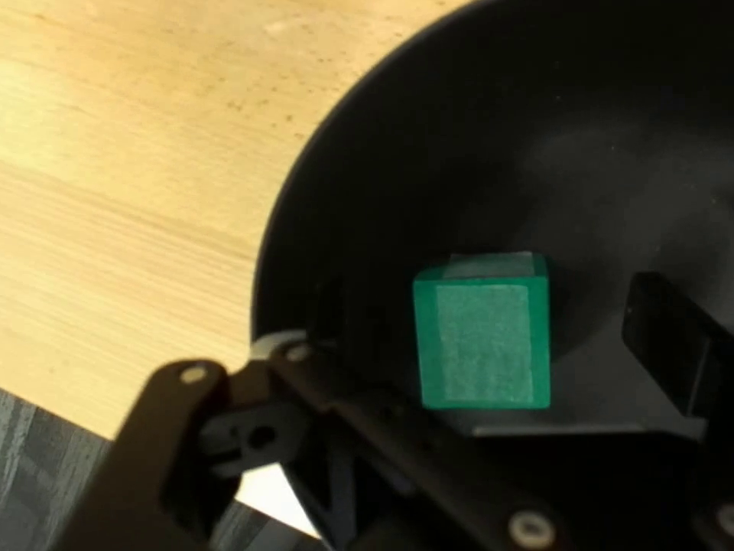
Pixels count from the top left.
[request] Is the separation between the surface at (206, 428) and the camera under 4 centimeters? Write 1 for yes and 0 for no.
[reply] 0
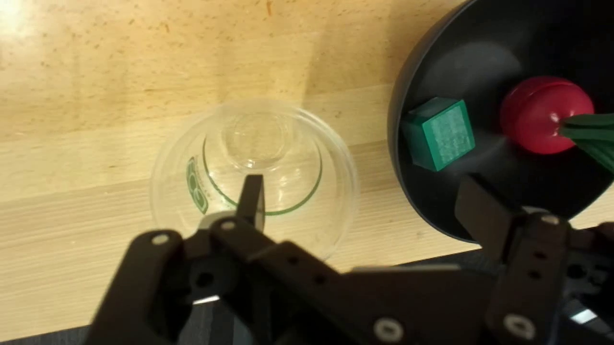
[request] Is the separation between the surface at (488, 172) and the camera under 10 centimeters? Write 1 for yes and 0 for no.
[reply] 0
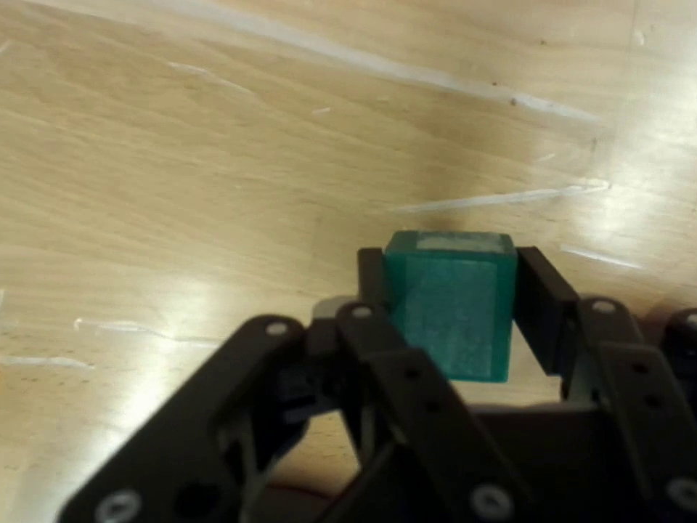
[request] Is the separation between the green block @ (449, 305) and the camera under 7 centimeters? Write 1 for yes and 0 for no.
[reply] 0
